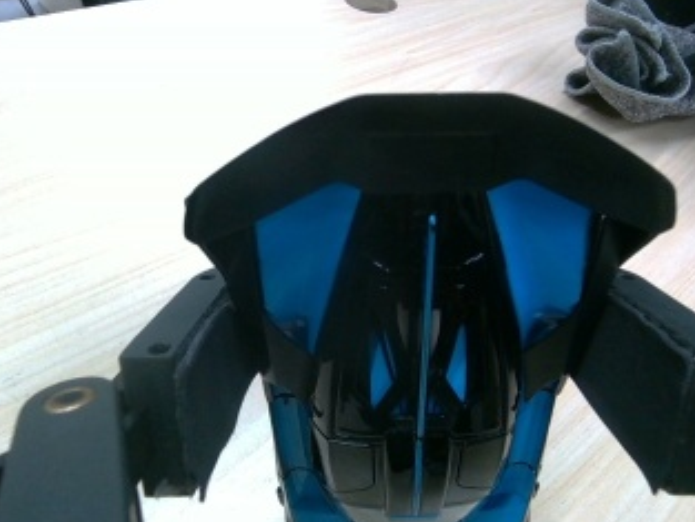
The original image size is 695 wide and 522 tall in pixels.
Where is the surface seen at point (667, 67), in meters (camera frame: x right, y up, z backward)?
(0.220, 0.133, -0.321)

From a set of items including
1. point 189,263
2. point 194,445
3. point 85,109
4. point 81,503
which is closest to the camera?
point 81,503

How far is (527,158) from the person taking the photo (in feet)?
0.205

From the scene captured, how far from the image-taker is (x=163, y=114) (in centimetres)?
30.8

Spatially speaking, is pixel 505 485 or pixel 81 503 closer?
pixel 81 503

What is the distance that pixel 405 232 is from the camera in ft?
0.236

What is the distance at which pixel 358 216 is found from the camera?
7.2 cm

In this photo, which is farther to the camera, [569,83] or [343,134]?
[569,83]

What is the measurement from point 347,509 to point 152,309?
154 millimetres

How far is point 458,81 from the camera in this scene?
1.220ft

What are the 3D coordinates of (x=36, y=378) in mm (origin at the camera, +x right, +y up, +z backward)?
(-121, -46, -191)

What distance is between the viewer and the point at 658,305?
7.5 cm

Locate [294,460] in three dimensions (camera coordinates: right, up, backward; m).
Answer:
(-0.010, -0.037, -0.089)

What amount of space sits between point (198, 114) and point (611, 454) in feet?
0.958

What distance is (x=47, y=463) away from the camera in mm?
55

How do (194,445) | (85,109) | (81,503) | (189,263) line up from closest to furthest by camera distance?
(81,503) → (194,445) → (189,263) → (85,109)

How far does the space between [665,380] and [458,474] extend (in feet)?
0.124

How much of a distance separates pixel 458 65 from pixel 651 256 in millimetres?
213

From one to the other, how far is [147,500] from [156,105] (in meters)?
0.240

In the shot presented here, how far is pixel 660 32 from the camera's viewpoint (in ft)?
1.025

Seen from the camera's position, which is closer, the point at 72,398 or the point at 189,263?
the point at 72,398

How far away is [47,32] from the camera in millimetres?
358

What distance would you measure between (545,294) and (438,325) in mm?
18
